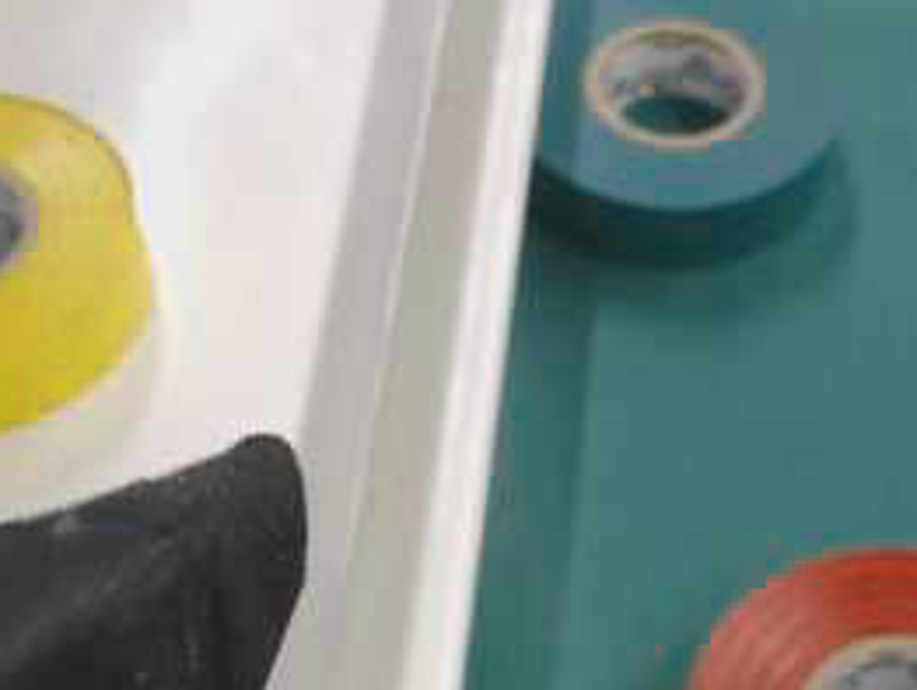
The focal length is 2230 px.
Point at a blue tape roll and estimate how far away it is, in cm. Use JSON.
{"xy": [691, 159], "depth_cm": 45.4}
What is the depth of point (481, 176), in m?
0.419
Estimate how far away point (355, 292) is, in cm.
45.2
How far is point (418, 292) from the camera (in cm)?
43.7
